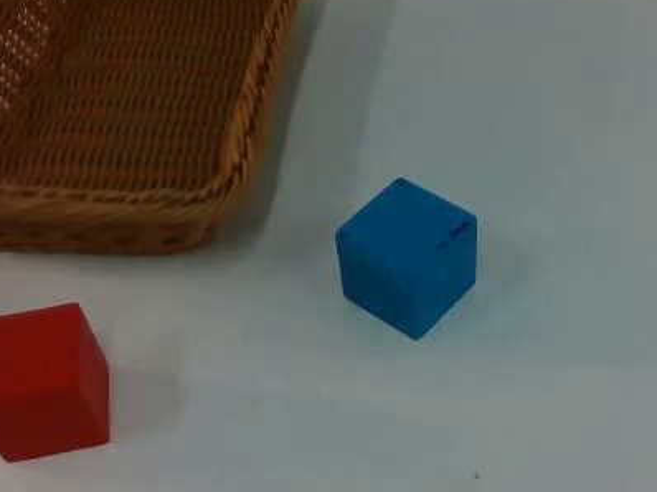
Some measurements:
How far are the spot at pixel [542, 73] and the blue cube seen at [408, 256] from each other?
22.0 cm.

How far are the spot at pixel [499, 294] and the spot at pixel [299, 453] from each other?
13.3 cm.

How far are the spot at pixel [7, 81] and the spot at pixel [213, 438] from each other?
27.9 cm.

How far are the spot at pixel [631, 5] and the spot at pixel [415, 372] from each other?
32.9 cm.

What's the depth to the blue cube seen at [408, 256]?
46.7 cm.

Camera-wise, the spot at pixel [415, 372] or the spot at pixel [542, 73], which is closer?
The spot at pixel [415, 372].

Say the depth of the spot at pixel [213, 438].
46.7 cm.

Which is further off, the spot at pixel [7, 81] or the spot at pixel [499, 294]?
The spot at pixel [7, 81].

